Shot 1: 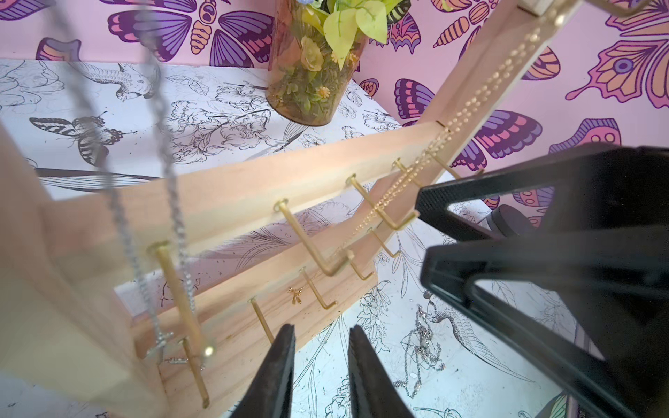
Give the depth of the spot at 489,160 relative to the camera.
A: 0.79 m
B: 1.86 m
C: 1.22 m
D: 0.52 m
D
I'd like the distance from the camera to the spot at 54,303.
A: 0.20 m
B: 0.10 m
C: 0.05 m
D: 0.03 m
C
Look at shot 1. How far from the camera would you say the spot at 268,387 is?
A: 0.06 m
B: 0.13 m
A
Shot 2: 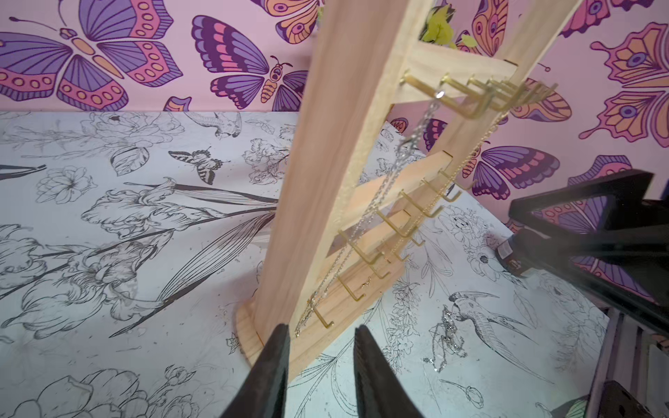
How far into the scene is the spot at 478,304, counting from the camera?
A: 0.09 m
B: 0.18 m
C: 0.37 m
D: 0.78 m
C
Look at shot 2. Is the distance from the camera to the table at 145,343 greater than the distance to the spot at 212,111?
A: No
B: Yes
A
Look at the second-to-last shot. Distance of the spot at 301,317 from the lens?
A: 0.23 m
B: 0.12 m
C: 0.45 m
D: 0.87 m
A
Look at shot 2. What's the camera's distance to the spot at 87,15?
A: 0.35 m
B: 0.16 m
A
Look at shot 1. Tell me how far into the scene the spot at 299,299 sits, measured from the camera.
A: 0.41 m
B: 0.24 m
B
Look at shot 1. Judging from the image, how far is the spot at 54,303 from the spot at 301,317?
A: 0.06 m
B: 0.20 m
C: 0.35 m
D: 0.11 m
B
